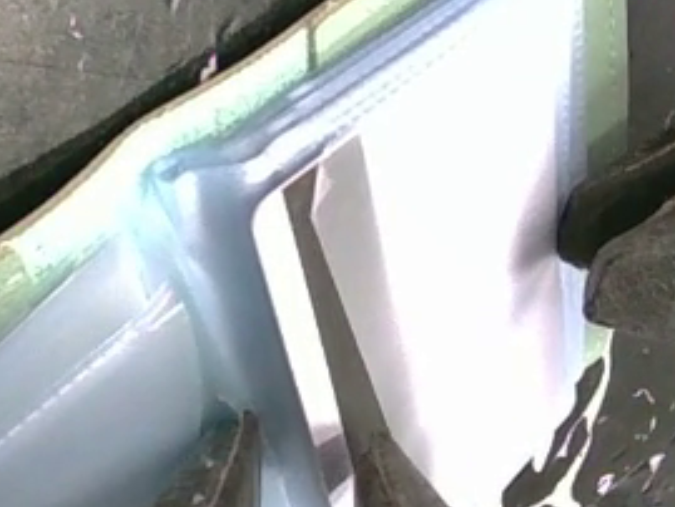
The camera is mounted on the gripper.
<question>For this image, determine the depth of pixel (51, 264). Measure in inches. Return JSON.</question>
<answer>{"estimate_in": 4.5}</answer>
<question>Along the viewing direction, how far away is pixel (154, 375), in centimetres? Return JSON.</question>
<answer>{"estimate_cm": 13.0}</answer>
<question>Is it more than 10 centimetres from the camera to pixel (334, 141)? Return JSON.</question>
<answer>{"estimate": true}</answer>
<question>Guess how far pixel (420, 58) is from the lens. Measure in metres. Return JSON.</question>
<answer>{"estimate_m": 0.134}</answer>
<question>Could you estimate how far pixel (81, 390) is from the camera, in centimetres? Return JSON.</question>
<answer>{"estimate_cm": 12.3}</answer>
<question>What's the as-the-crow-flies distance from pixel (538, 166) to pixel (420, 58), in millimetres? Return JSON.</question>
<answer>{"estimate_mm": 35}</answer>
